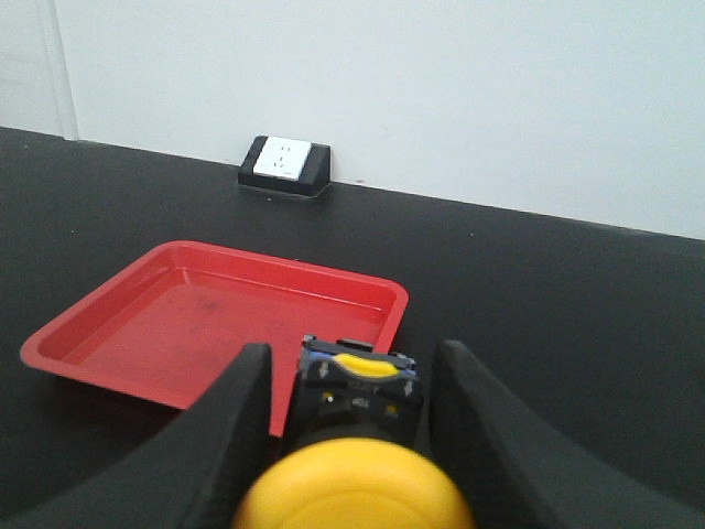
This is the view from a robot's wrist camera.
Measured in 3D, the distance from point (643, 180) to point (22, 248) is 91.4 cm.
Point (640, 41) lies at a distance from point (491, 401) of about 85.4 cm.
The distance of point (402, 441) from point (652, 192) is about 90.0 cm.
